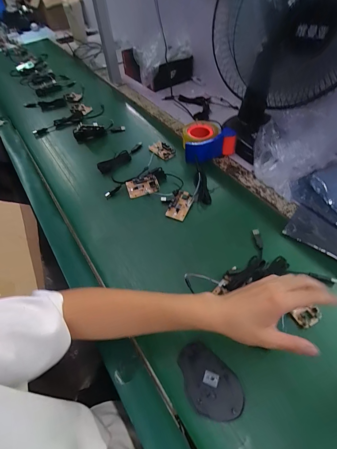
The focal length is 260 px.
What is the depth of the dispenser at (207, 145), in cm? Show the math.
Edge pixels: (183, 141), (236, 141)
Actual span ~ 15.0 cm
Span in the image = 236 - 183 = 53 px
Distance from the camera = focal length * actual span / span in the image = 260 * 15.0 / 53 = 73.6 cm
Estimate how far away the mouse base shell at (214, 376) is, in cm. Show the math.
Edge pixels: (190, 342), (230, 421)
Actual span ~ 13.1 cm
Span in the image = sqrt((230 - 190)**2 + (421 - 342)**2) = 89 px
Distance from the camera = focal length * actual span / span in the image = 260 * 13.1 / 89 = 38.3 cm
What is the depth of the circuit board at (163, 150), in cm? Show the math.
Edge pixels: (153, 143), (173, 157)
Actual span ~ 7.0 cm
Span in the image = sqrt((173 - 153)**2 + (157 - 143)**2) = 24 px
Distance from the camera = focal length * actual span / span in the image = 260 * 7.0 / 24 = 75.8 cm
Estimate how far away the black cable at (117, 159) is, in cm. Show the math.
Edge pixels: (97, 168), (142, 146)
Actual span ~ 14.1 cm
Span in the image = sqrt((142 - 97)**2 + (168 - 146)**2) = 50 px
Distance from the camera = focal length * actual span / span in the image = 260 * 14.1 / 50 = 73.3 cm
